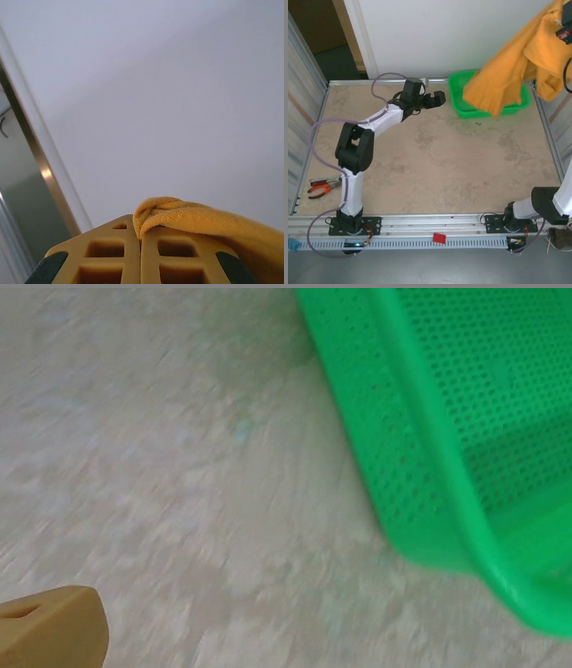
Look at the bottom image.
How far forward until the jaws are level with the basket located at (349, 360)?
(1) 5.2 cm (2) 9.5 cm (3) 17.2 cm (4) 31.3 cm

(3) 17.2 cm

